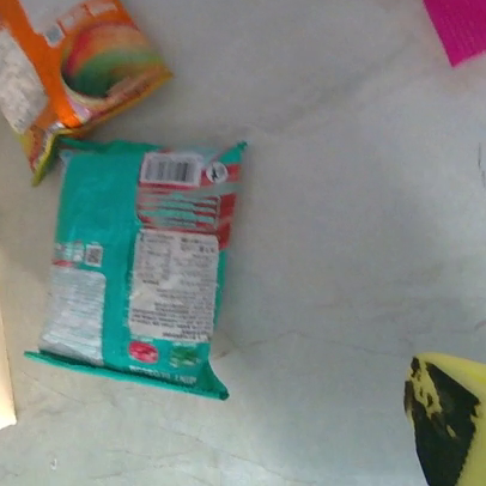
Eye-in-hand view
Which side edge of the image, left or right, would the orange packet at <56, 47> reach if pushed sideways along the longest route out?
right

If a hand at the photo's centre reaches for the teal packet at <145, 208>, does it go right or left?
left

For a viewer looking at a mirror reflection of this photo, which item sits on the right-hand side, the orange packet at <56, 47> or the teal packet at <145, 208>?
the orange packet

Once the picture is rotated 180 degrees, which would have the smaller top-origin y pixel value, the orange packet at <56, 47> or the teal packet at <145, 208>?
the teal packet

